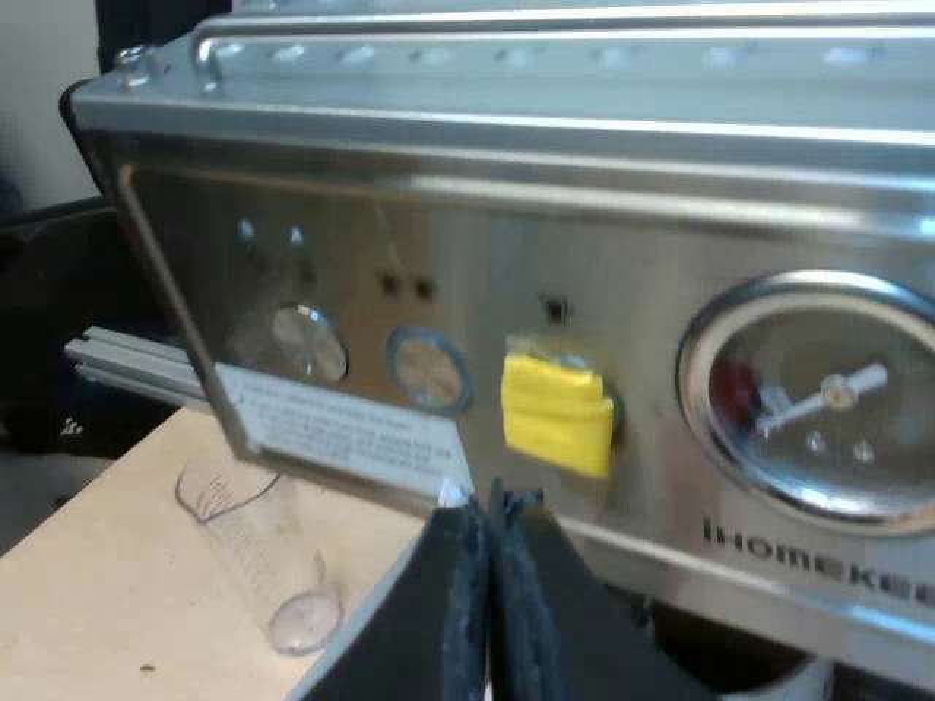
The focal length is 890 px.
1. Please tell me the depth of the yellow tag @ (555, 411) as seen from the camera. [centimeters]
roughly 15.9 centimeters
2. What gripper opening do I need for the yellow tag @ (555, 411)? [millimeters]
roughly 21 millimeters
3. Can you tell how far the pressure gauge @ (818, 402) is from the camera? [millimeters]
roughly 137 millimeters
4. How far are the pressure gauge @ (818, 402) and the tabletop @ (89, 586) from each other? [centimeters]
roughly 51.4 centimeters
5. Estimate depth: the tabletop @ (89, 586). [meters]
roughly 0.544 meters
